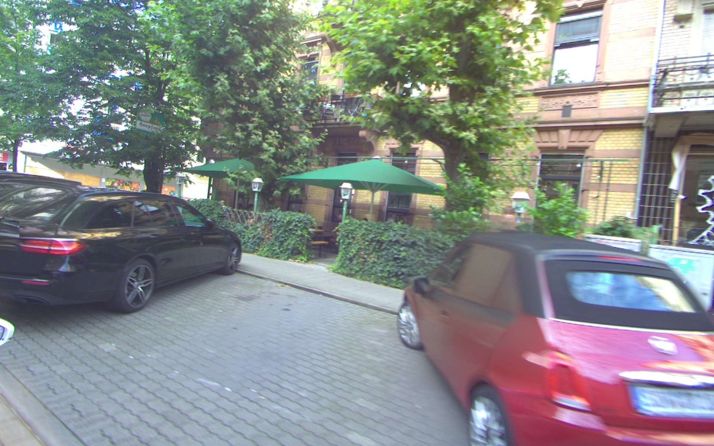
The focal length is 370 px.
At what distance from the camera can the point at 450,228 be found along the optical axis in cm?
714

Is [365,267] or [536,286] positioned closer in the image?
[536,286]

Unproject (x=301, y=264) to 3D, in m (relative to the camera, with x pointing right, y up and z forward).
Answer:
(-1.46, -0.76, 9.29)

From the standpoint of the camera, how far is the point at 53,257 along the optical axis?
3683 mm

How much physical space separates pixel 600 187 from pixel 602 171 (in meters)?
0.39

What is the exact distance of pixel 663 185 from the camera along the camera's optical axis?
8642mm

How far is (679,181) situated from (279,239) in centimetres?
969

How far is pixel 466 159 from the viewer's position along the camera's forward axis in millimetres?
8424

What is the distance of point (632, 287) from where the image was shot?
2813 mm

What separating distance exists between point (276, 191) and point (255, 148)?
4.86ft

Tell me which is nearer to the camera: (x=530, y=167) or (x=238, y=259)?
(x=238, y=259)

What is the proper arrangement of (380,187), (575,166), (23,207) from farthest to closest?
1. (380,187)
2. (575,166)
3. (23,207)

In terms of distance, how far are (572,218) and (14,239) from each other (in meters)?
7.49

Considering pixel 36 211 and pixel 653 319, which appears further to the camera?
pixel 36 211

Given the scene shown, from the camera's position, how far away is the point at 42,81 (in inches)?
413

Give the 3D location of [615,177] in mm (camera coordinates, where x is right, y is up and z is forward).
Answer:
(6468, 1360, 9246)

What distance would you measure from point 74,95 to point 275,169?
8461 mm

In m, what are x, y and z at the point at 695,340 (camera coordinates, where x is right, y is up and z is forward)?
(1.86, -0.57, 2.02)

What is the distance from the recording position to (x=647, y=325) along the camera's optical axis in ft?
6.53

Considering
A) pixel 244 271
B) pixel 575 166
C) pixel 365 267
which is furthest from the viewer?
pixel 575 166

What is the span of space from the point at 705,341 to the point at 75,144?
17224mm

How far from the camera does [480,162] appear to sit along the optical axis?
8172mm

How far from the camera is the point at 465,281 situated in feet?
9.84
